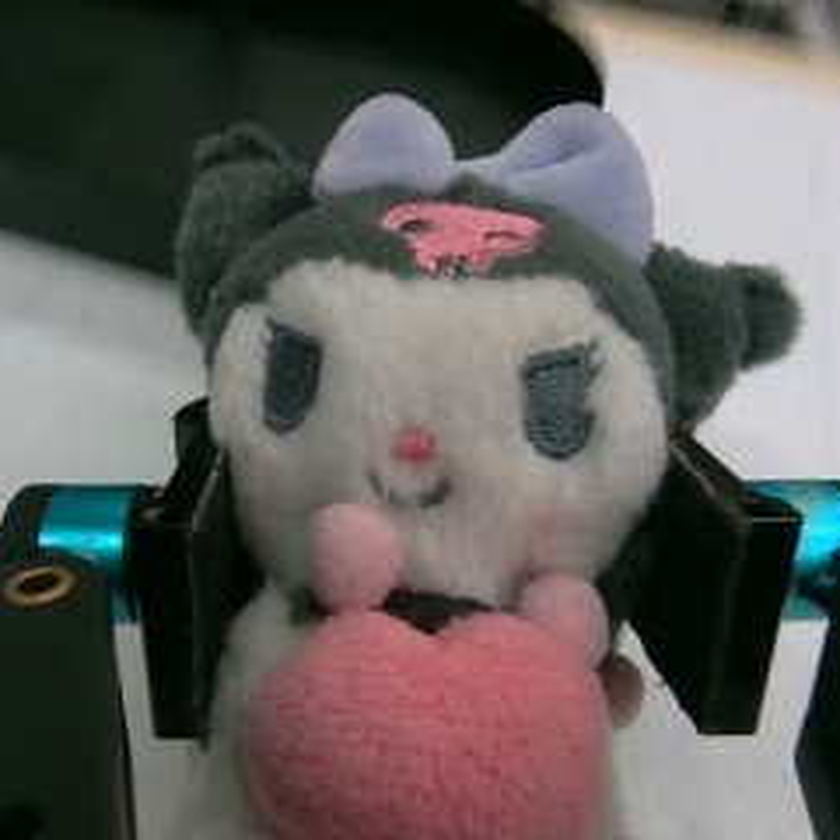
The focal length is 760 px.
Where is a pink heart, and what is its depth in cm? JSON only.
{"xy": [425, 736], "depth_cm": 5.1}
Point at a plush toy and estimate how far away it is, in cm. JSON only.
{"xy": [467, 348], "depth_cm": 6.5}
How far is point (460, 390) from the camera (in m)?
0.064
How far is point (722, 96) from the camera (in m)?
0.273
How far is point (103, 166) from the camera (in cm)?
23.3
